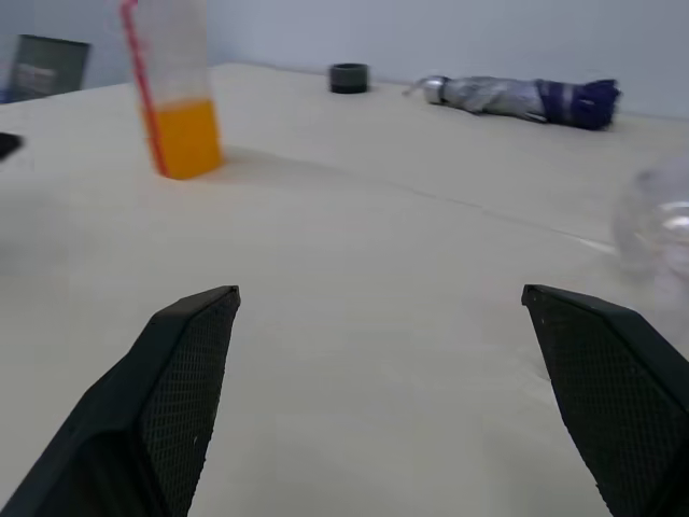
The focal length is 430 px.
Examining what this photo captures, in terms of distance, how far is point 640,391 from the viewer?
0.209 ft

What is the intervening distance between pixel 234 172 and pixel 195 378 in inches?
13.41

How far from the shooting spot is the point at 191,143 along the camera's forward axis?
0.380 metres

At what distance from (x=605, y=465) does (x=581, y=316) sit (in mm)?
26

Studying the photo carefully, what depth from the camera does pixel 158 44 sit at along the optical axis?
1.101ft

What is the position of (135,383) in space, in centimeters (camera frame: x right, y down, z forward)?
(-2.9, 1.8, 6.0)

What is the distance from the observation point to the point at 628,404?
6.6 centimetres

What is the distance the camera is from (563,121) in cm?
51.7

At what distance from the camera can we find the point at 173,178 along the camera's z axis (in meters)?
0.382

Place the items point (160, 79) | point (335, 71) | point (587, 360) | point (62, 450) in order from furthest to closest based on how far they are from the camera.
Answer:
1. point (335, 71)
2. point (160, 79)
3. point (587, 360)
4. point (62, 450)

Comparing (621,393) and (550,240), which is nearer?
(621,393)

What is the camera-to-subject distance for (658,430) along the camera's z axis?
0.060 meters

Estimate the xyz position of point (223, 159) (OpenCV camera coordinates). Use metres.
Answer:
(-0.113, -0.098, 0.418)

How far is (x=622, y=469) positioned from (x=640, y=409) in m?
0.011

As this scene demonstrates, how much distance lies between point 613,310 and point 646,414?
19mm

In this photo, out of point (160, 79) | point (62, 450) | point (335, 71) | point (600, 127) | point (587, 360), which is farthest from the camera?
point (335, 71)

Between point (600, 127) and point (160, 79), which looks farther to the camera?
point (600, 127)

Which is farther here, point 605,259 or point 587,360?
point 605,259

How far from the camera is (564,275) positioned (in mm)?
245

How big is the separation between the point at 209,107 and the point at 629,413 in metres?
0.393

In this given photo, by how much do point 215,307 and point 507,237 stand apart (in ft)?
0.807

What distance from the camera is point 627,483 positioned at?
66 millimetres

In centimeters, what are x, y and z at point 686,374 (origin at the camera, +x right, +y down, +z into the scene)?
(5.1, 1.7, 6.2)
